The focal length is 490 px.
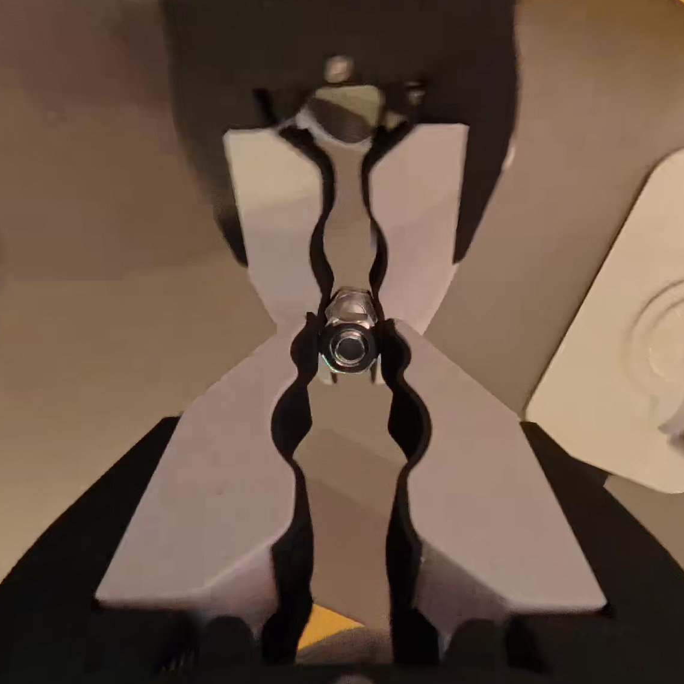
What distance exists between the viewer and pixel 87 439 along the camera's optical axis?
36.4cm

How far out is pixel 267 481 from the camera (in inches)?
3.13

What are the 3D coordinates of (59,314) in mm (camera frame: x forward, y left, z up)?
(344, 196, 17)

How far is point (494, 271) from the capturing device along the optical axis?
0.345 metres

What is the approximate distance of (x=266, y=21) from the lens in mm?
124

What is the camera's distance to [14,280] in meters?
0.339

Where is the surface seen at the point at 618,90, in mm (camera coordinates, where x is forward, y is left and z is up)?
(322, -179, 161)

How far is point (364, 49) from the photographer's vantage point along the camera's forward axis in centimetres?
12.5

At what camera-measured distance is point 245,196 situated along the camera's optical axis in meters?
0.148

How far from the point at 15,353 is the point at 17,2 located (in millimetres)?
218

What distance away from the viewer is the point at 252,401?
0.322ft

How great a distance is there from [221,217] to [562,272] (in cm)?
27.5

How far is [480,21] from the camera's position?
0.121 metres

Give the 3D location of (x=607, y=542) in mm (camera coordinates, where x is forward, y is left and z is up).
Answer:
(69, -39, -30)

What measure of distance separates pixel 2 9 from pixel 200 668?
39.0 centimetres
